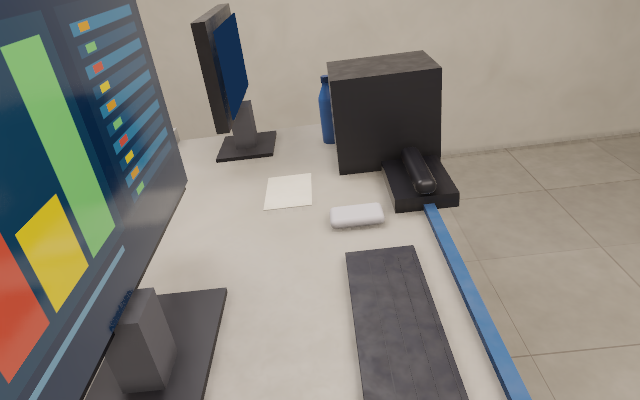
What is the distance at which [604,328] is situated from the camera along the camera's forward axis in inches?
71.52

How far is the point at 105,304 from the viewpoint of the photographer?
0.707 m

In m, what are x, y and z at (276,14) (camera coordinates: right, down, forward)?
(-0.271, -1.157, 2.853)

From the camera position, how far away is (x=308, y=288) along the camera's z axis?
1.055 meters

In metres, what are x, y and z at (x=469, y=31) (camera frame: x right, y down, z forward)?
(0.959, -1.081, 2.935)

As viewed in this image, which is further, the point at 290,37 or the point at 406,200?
the point at 290,37

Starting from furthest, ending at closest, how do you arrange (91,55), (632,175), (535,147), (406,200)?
(535,147)
(632,175)
(406,200)
(91,55)

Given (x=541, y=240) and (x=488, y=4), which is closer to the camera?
(x=541, y=240)

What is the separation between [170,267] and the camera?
1191 mm

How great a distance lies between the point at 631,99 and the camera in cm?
318.6

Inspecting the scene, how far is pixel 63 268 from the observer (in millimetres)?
611

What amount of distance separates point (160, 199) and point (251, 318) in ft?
1.056

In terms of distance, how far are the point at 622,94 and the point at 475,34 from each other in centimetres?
116.4

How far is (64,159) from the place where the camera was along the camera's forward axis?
642 mm

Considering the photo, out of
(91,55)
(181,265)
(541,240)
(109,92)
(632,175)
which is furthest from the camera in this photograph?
(632,175)

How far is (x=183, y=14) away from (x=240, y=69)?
1.334 metres

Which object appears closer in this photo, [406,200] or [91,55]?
[91,55]

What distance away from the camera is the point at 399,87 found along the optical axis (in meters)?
1.399

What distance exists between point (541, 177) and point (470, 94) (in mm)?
728

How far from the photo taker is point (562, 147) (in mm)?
3242

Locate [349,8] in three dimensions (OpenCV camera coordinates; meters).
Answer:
(0.184, -1.192, 2.848)

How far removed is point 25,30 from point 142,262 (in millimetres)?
430

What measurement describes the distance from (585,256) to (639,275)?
0.227m
